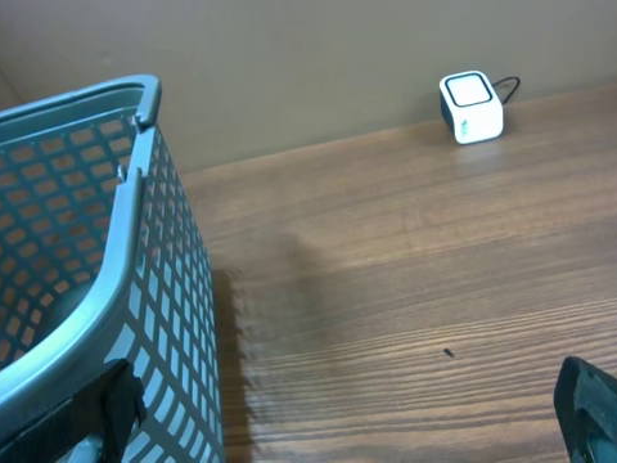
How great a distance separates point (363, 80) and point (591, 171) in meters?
0.440

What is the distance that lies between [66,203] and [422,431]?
505 millimetres

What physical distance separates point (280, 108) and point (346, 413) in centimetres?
61.1

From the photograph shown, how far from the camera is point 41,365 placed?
0.179m

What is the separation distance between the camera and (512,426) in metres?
0.367

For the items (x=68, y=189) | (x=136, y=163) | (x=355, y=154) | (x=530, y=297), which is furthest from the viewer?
(x=355, y=154)

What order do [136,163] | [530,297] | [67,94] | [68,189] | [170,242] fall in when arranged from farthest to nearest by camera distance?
[68,189] → [67,94] → [530,297] → [170,242] → [136,163]

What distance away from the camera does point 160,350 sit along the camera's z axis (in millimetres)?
286

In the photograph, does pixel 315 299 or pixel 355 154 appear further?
pixel 355 154

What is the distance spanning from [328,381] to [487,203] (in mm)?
356

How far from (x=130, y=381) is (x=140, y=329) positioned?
0.581ft

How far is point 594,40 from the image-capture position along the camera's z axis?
0.760 m

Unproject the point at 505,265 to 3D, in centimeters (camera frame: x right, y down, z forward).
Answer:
(25.1, 4.3, 50.8)

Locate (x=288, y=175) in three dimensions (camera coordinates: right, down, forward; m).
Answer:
(-0.036, -0.107, 0.806)

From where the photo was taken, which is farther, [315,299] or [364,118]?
[364,118]

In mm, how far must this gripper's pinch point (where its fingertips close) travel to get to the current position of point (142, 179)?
250

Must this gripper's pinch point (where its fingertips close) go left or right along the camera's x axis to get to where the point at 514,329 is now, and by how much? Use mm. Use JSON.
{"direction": "right", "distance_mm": 220}

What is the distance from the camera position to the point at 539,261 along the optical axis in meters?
0.500

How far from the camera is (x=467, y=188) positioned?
0.644 m

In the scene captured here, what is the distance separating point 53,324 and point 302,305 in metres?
0.329

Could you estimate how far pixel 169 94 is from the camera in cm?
81.9

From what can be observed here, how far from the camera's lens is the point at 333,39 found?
0.763 meters

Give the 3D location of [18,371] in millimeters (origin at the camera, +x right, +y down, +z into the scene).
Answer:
(-117, 57, 179)

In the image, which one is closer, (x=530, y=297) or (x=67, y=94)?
(x=530, y=297)

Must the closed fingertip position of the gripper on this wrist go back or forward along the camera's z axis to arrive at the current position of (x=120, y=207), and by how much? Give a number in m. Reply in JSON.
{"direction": "forward", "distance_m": 0.166}

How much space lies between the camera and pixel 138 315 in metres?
0.261

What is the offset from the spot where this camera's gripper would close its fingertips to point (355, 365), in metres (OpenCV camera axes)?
(0.045, 0.115, 0.364)
